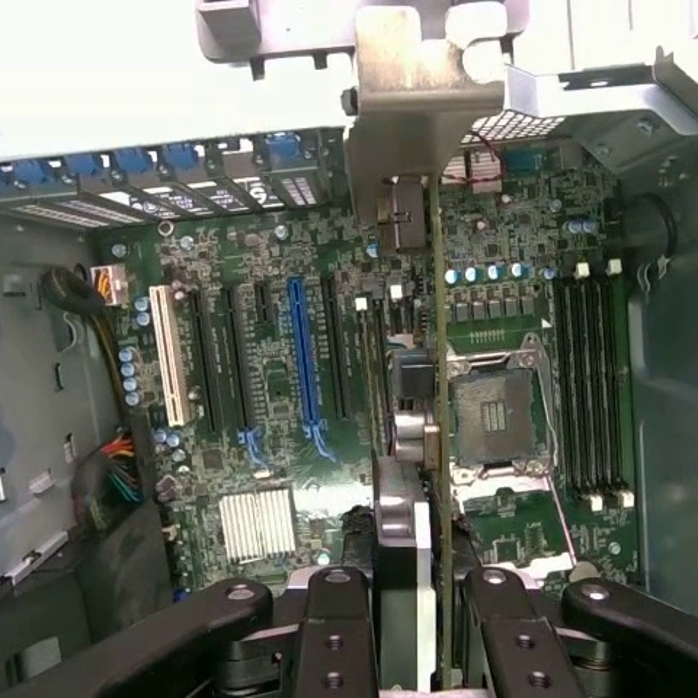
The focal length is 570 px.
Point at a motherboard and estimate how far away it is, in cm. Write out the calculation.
Location: (259, 323)
Opposite edges: (148, 418), (625, 356)
Size in the image = √((625 − 148)² + (418 − 356)²) = 481 px
Physical size ≈ 30.5 cm
Distance from the camera = focal length × physical size ÷ size in the image = 570 × 30.5 ÷ 481 = 36.1 cm
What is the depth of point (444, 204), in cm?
35.2
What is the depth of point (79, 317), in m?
0.323
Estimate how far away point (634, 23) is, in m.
0.364
